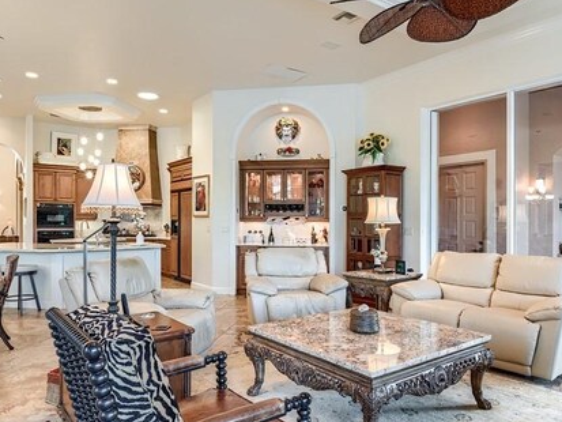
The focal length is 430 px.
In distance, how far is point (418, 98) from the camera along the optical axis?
19.9 feet

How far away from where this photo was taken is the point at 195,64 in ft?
19.7

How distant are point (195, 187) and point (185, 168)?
87cm

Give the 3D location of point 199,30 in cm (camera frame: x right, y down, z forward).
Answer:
(-92, -203, 494)

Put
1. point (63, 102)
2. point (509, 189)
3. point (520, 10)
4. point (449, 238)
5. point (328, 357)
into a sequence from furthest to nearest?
point (63, 102) → point (449, 238) → point (509, 189) → point (520, 10) → point (328, 357)

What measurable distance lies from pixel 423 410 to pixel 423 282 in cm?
179

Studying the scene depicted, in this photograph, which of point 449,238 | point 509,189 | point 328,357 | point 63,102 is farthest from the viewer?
point 63,102

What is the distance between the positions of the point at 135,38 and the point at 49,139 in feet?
17.0

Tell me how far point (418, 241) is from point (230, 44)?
360cm

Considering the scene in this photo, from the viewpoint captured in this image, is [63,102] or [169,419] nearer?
[169,419]

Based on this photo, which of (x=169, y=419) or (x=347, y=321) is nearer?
(x=169, y=419)

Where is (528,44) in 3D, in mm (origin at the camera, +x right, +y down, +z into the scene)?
(2764, -1854, 4882)

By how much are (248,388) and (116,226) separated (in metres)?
1.50

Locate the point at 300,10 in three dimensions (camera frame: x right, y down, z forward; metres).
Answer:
(0.19, -2.04, 4.47)

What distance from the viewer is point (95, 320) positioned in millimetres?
1326

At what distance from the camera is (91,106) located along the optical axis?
7.59 meters

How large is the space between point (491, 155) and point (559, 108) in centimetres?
97

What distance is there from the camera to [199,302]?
3973 mm

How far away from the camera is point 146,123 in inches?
366

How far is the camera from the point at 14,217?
37.3ft

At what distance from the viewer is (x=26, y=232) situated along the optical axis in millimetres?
8763

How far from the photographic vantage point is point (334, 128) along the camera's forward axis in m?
6.97

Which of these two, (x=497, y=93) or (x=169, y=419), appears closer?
(x=169, y=419)
